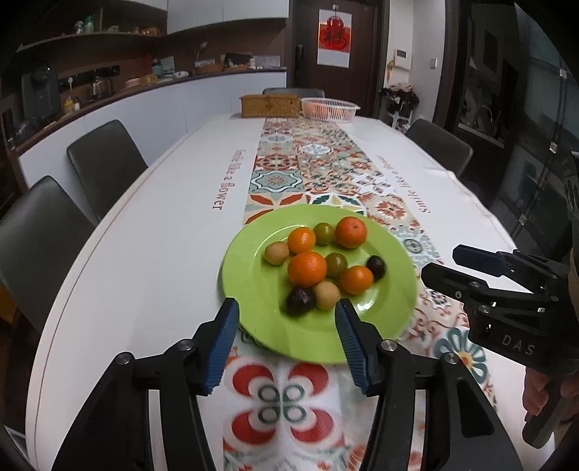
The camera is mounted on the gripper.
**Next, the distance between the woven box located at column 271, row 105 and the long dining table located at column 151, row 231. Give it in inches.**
30.6 in

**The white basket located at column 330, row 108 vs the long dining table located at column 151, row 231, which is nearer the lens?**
the long dining table

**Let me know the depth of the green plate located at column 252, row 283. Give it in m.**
0.228 m

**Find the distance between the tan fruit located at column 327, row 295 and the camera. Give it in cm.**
20.3 cm

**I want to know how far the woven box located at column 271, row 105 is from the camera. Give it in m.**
0.807 m

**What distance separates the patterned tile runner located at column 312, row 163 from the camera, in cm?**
47.9 cm

